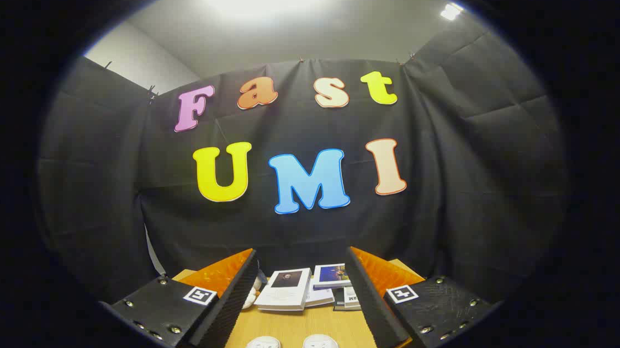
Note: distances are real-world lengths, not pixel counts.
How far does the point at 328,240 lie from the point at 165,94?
1.807m

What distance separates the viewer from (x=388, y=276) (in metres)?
0.093

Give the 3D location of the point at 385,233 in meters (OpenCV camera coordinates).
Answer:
(0.375, 0.333, 0.797)

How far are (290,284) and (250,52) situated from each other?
9.539 feet

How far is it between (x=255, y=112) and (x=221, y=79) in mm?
523

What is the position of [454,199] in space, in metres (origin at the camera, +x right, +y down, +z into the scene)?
(0.698, 0.130, 0.662)

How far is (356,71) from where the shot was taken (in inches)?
38.17

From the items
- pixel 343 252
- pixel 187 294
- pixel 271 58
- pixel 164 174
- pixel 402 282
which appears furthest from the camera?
pixel 271 58

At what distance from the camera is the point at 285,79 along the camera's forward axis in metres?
0.994

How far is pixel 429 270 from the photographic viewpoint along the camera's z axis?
705 millimetres

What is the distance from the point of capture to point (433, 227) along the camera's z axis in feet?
2.402

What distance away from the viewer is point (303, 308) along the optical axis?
0.405 metres

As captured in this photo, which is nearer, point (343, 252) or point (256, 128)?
point (343, 252)

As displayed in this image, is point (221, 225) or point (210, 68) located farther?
point (210, 68)

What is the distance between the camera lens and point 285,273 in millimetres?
650

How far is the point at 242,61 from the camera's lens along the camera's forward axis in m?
2.022

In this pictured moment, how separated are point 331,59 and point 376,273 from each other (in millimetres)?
1349
